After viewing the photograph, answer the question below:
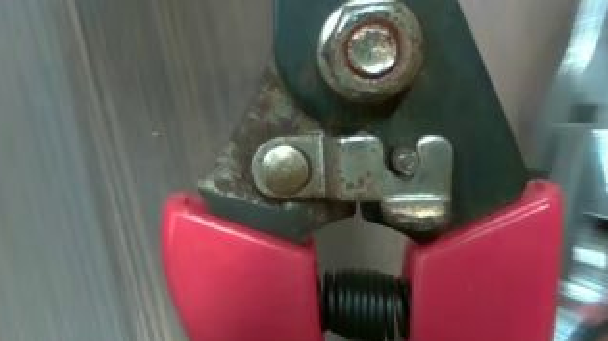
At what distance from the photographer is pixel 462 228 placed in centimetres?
8.4

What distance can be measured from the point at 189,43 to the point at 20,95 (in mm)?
43

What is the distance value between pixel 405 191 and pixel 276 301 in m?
0.022

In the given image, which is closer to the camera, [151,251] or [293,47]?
[293,47]

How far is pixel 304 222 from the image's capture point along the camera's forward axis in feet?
0.279

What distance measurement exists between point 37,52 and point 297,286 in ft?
0.320

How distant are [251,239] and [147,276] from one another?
0.080 metres

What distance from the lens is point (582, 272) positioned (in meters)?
0.127

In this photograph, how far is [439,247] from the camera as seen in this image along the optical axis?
0.272 ft

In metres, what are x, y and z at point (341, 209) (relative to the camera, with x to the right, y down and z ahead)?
(0.005, 0.005, 0.086)

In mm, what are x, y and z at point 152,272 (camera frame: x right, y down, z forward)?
(-38, 25, 153)

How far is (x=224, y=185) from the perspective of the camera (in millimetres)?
86

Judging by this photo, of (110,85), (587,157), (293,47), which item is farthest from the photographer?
(110,85)

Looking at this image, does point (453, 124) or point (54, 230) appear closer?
point (453, 124)

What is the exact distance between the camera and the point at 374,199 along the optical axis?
0.083 m

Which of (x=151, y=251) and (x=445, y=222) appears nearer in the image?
(x=445, y=222)

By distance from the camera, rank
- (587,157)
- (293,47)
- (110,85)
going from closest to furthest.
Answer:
(293,47)
(587,157)
(110,85)

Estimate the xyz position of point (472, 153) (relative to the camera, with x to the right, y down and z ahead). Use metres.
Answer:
(0.021, -0.002, 0.082)

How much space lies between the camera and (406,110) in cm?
8.2

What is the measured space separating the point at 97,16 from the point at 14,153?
0.039m

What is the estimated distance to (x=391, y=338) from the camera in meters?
0.087

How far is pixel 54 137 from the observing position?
14.7 centimetres

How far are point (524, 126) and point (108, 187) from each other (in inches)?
3.92
